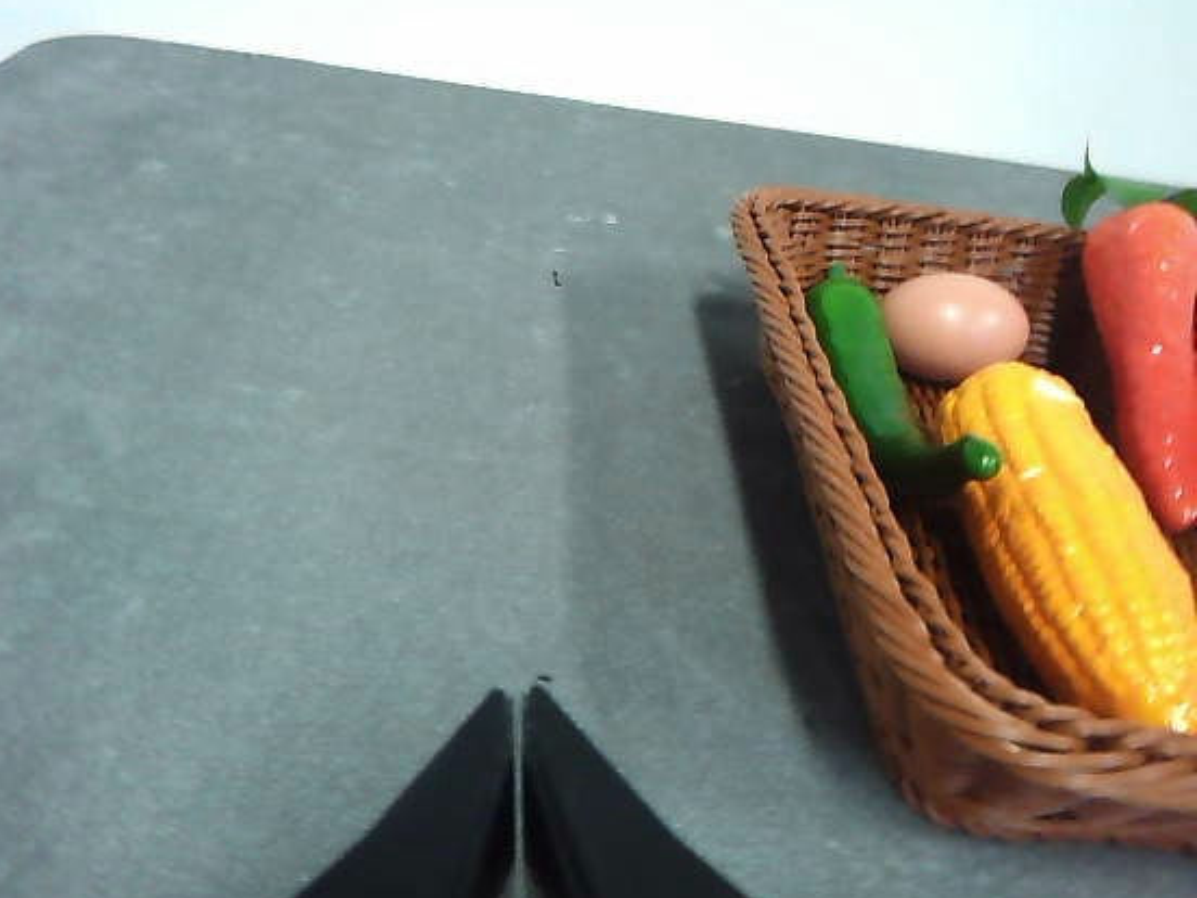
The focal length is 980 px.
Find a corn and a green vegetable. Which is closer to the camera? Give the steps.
Corn: at (1089, 584), depth ≈ 25.8 cm
Green vegetable: at (916, 465), depth ≈ 30.6 cm
Compare the depths: 25.8 < 30.6
Closer to the camera: corn
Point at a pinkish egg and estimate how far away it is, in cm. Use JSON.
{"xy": [953, 324], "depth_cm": 39.6}
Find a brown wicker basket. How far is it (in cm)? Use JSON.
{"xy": [1002, 760], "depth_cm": 19.8}
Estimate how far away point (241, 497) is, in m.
0.323
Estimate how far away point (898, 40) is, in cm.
68.9
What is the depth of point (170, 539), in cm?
30.4
